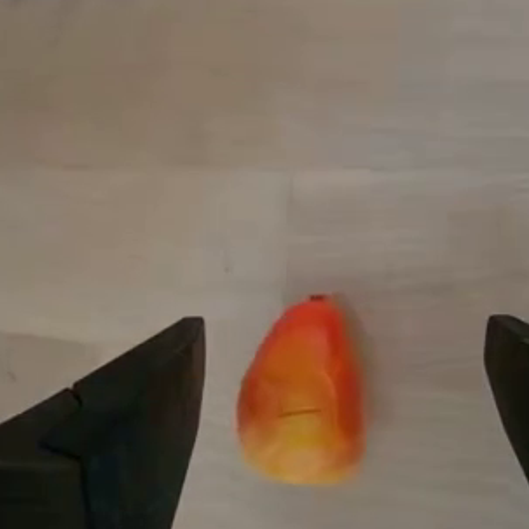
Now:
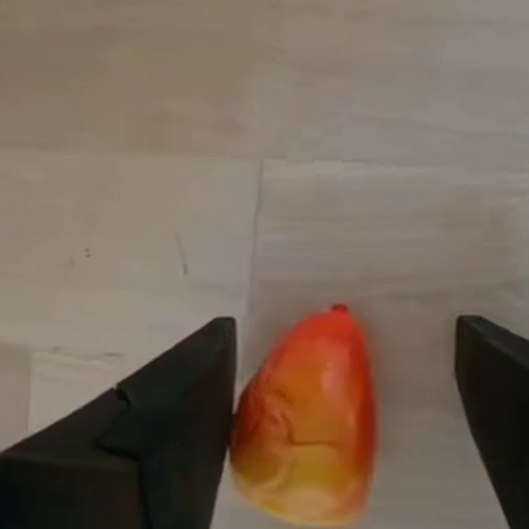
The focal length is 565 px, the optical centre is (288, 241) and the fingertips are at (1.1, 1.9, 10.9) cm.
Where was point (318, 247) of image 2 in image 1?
[343, 247]
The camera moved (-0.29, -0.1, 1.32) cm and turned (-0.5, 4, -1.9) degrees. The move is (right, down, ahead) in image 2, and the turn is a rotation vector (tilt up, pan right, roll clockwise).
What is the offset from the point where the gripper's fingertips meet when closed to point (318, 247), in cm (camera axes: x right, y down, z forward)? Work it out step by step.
Match in image 1: (343, 247)
Lens distortion: small
With the camera's turn undone = (343, 247) rotated by (0.5, -4, 1.9) degrees = (303, 243)
Parallax in x = 303 - 318 = -15 px
Pixels from centre = 303 - 288 = 15 px
Depth = (focal length * move right - pixels from centre * move ahead) / parallax = (565 * (-0.29) - 15 * 1.32) / (-15) = (-163.85 - 19.8) / (-15) = -183.65 / (-15) = 12.2 cm
Right of the camera = (x - centre x) * depth / focal length = (318 - 288) * 12.2 / 565 = 0.6 cm
Down from the camera = (y - centre y) * depth / focal length = (247 - 241) * 12.2 / 565 = 0.1 cm
Offset = (right, down, depth) - fingertips = (0.6, 0.1, 12.2) - (1.1, 1.9, 10.9) = (-0.5, -1.8, 1.3) cm
Would closing now pinch that exact spot? no
